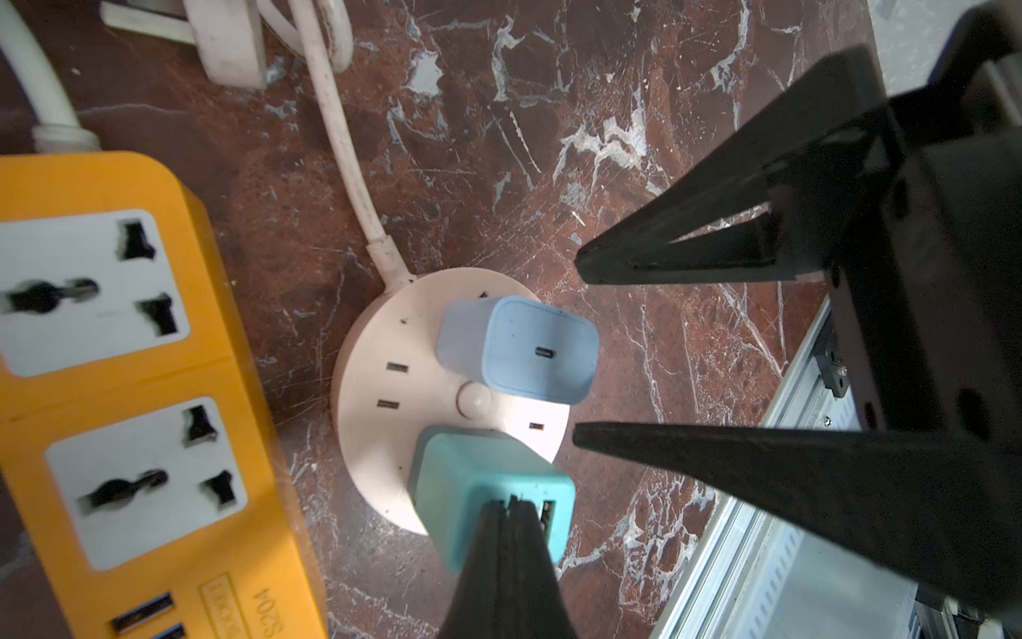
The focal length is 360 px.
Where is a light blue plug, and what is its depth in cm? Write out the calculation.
Location: (519, 349)
Edge pixels: (505, 393), (532, 300)
Apparent span = sqrt((532 - 505)^2 + (393 - 300)^2) = 97 px
Actual span: about 2.7 cm
Depth = focal length * actual span / apparent span = 360 * 2.7 / 97 = 10.0 cm
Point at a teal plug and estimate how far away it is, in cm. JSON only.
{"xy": [470, 481], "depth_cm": 9.5}
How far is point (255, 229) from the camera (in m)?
0.132
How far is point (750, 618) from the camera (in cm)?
30.0
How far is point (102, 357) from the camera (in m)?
0.091
